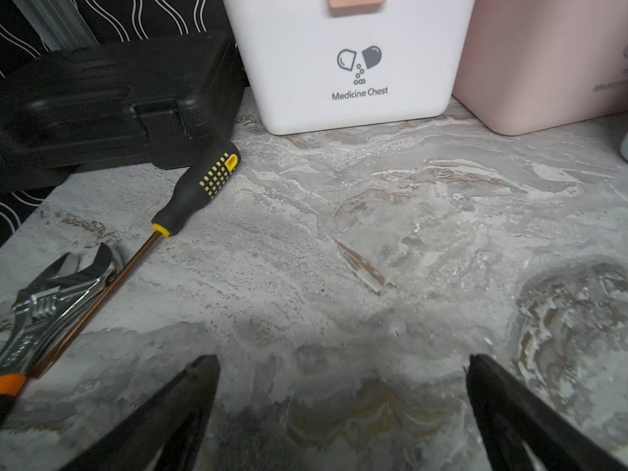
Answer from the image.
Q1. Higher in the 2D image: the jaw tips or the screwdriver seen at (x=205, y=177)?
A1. The screwdriver seen at (x=205, y=177)

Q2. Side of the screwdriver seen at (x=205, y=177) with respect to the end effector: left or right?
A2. Left

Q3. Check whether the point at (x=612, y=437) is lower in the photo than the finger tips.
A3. Yes

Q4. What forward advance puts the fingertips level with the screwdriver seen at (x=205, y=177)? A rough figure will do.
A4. 15 centimetres

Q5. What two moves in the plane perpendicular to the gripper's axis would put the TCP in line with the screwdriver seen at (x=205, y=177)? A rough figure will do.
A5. Left 12 centimetres, then up 2 centimetres

